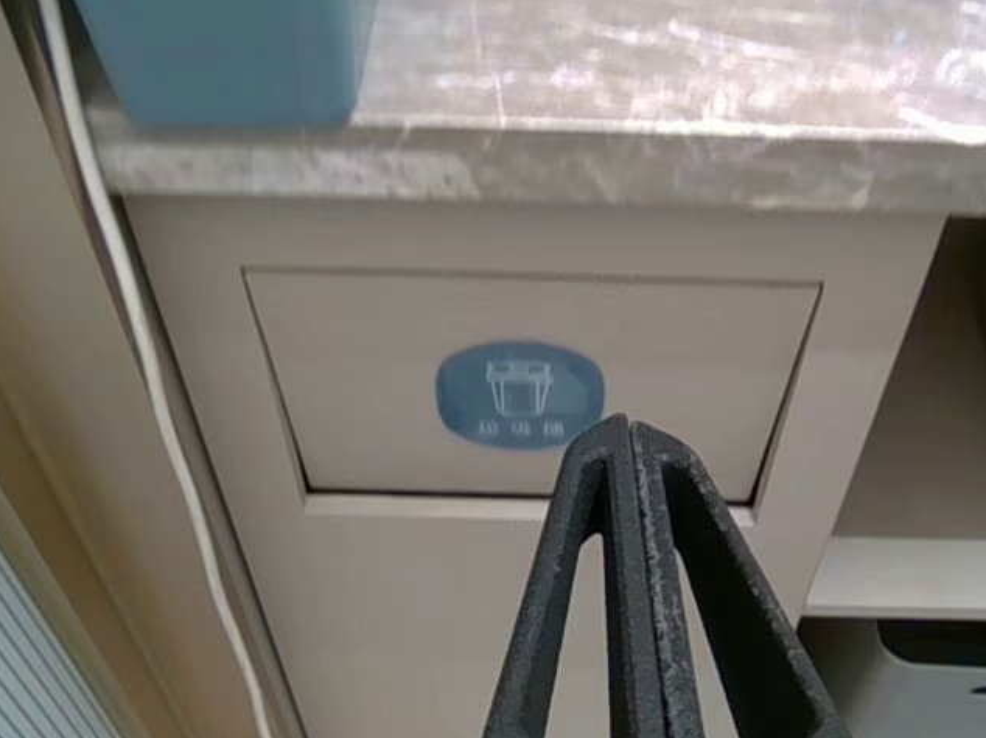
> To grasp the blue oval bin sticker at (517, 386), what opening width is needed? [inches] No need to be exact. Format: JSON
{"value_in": 4}
